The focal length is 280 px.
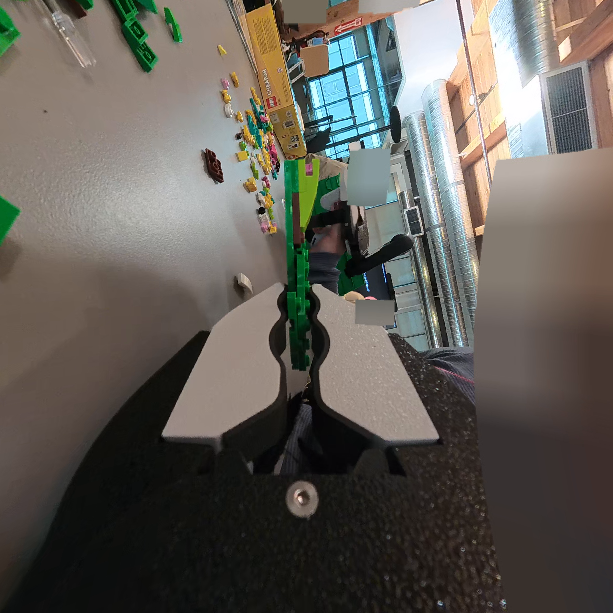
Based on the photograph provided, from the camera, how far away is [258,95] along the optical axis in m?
0.506

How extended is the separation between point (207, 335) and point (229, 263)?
0.102 meters

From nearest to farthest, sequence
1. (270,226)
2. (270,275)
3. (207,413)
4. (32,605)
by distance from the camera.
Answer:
(32,605), (207,413), (270,275), (270,226)

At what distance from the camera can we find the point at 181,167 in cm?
14.5

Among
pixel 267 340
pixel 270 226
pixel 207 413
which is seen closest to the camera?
pixel 207 413

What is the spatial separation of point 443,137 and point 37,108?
18.670 feet

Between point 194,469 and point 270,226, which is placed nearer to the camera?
point 194,469

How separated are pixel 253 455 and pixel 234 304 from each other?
11.8cm

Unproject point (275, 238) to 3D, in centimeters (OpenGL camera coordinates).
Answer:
(-4.3, 9.2, -36.9)

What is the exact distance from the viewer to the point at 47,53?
7.8cm

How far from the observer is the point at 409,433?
6.5 cm

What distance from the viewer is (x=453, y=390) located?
0.075 m

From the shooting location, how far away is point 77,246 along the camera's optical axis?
74 millimetres

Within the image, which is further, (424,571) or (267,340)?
(267,340)

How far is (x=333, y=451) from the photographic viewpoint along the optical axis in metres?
0.076

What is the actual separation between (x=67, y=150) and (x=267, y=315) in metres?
0.077

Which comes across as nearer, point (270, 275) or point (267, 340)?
point (267, 340)

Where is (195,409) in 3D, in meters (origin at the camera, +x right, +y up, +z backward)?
(-0.028, -0.026, -0.068)

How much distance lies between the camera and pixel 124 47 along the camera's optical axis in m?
0.118

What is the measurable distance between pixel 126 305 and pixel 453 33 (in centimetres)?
598.8

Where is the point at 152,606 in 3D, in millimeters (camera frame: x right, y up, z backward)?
(-21, -42, -38)

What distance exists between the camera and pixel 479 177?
4826 millimetres

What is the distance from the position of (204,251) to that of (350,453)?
0.124 meters
